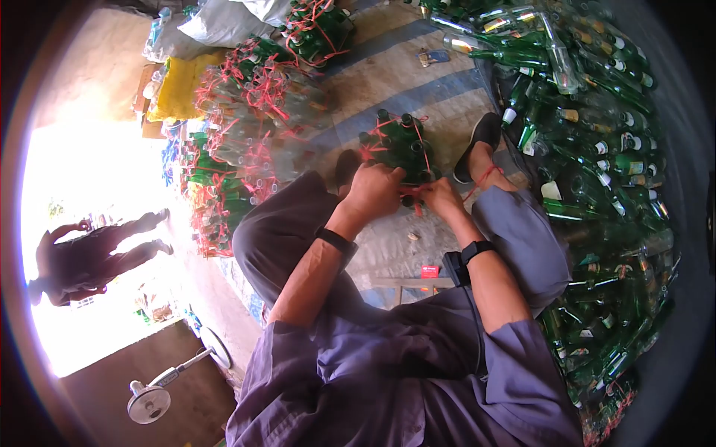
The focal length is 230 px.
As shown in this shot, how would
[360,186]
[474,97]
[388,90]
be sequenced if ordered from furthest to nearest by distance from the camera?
[388,90] → [474,97] → [360,186]

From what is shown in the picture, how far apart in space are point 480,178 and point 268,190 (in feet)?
1.939

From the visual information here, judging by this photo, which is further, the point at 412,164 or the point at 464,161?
the point at 464,161

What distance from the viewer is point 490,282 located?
1.009 ft

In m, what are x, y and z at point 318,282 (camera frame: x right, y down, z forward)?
(-0.086, 0.091, 0.343)

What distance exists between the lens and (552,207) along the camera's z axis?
1.857 ft

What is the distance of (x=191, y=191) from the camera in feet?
3.513

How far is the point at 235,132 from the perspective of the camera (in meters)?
0.735

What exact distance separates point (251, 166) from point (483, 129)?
71.3 centimetres

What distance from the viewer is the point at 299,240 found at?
0.412 meters

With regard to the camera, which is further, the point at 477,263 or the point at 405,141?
the point at 405,141

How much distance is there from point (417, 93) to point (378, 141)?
1.074 feet

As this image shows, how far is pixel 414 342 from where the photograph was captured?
0.337 m

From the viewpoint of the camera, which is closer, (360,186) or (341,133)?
(360,186)

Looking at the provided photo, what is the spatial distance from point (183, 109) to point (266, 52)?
0.608 metres

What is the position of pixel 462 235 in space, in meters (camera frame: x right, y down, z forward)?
(0.157, 0.020, 0.386)

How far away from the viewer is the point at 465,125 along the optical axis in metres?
0.666

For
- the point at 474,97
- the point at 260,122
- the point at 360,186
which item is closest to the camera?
the point at 360,186

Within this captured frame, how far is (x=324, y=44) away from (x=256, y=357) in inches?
34.98

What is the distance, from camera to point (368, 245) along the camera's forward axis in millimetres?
812

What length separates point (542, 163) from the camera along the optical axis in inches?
22.16

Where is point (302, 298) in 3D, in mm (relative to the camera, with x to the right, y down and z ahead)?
(-108, 114, 325)

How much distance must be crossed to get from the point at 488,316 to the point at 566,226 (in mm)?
569
